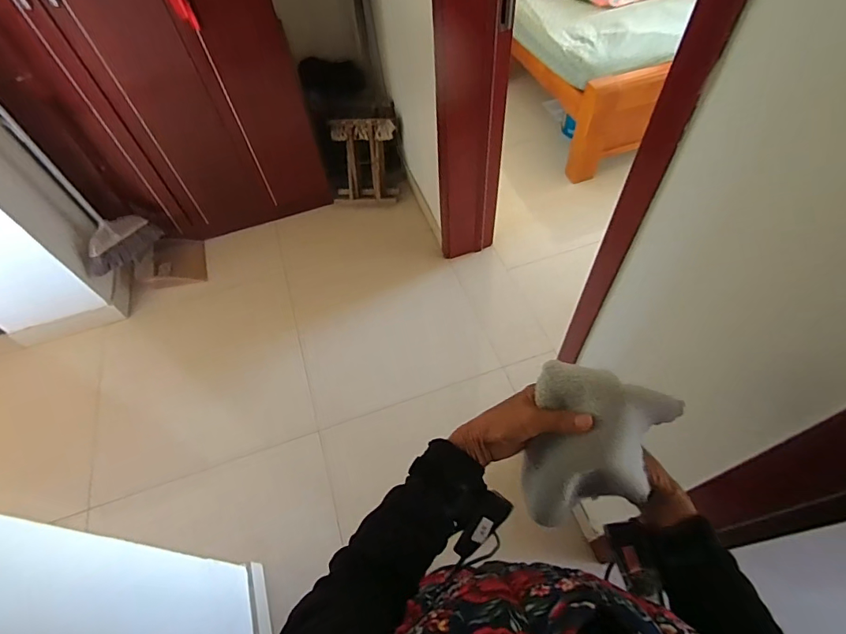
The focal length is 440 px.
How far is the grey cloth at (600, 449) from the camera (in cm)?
46.4
